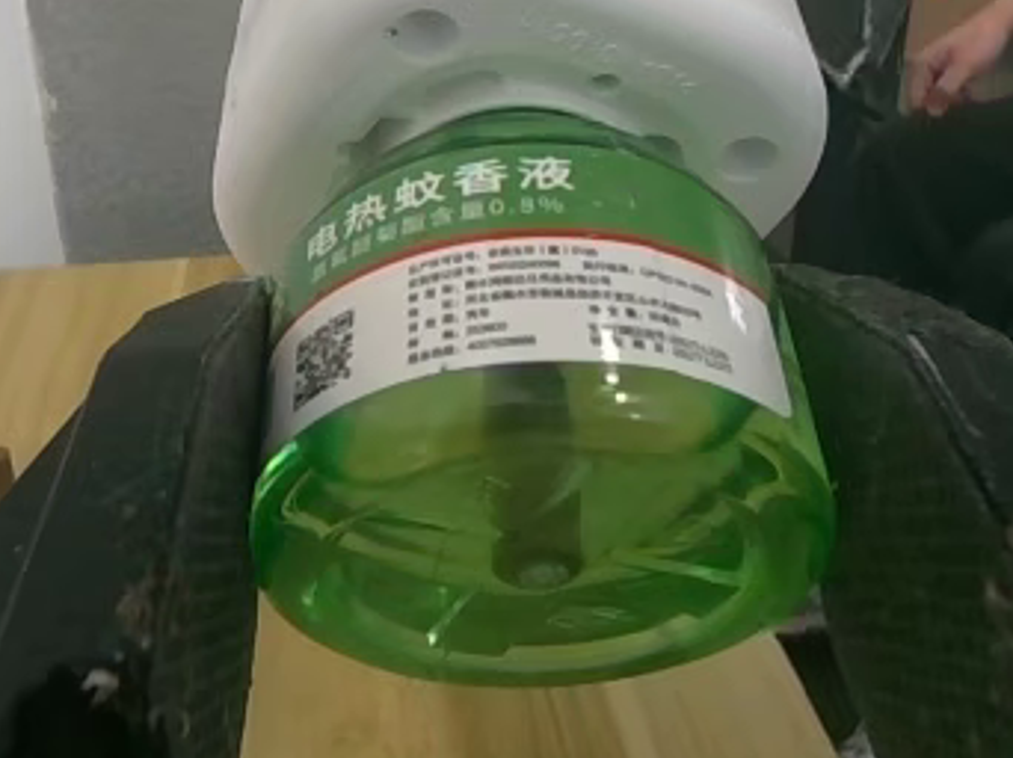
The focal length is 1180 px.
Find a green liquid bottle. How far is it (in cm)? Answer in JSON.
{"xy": [549, 475], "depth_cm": 7.2}
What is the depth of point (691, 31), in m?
0.09
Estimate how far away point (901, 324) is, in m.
0.08
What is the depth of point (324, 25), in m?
0.09
